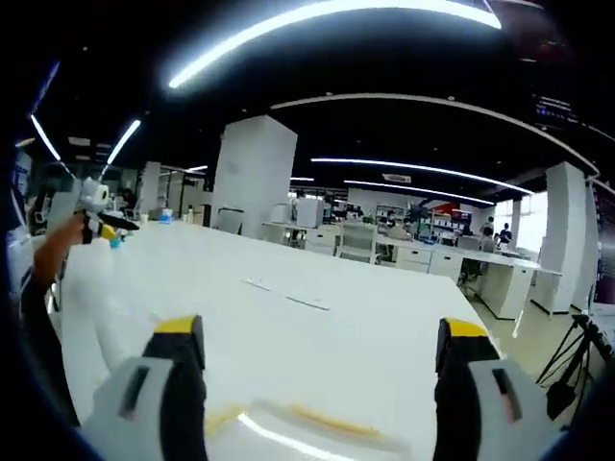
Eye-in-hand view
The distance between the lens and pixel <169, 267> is 22 inches.
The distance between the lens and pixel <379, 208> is 219 inches.
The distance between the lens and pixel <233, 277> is 24 inches.
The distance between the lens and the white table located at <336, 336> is 14 inches.
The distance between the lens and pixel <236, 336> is 12 inches.
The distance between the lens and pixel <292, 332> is 14 inches.
